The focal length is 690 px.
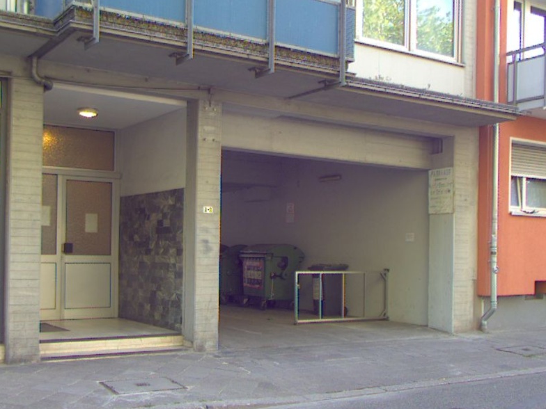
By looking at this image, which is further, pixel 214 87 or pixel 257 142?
pixel 257 142

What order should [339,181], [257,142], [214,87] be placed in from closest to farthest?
[214,87]
[257,142]
[339,181]

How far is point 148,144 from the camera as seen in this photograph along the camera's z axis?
10.5 meters

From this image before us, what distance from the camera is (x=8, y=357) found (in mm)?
7715

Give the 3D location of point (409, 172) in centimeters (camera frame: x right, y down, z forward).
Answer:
(254, -57, 1353)

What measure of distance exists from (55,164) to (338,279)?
18.7 ft

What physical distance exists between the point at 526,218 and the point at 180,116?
290 inches

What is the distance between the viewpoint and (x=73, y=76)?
8.39 meters

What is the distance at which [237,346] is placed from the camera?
9.54 meters

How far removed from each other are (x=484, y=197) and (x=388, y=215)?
73.5 inches

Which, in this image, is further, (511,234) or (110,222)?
(511,234)

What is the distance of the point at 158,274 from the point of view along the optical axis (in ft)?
32.7

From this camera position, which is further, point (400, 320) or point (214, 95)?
point (400, 320)

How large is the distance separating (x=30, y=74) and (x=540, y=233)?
10135mm

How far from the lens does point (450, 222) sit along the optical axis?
12.6 meters

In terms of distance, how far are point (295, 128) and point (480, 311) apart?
477 centimetres

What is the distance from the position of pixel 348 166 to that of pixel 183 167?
5989 mm

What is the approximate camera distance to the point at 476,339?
37.3ft

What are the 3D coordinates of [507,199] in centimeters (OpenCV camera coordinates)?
(446, -8, 1390)

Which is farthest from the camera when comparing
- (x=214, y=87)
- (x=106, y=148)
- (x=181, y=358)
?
(x=106, y=148)

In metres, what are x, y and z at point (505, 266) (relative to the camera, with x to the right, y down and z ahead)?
(4.23, 1.12, 13.18)

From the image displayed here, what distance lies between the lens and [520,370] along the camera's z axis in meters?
9.29

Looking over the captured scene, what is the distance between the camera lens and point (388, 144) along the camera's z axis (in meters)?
12.5
